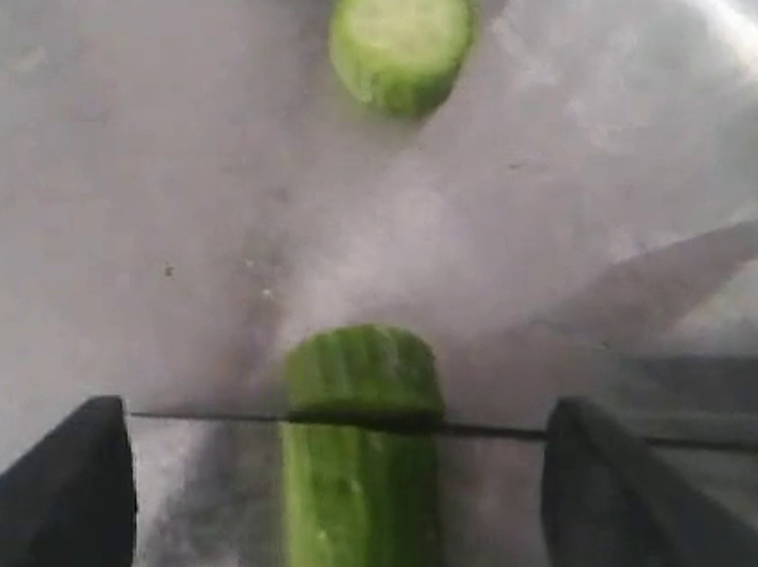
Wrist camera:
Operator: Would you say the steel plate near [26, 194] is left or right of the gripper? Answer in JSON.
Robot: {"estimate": "left"}
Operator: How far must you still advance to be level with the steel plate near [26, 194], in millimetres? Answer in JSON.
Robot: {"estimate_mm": 53}
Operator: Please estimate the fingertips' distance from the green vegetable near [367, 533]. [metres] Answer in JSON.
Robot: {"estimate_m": 0.015}
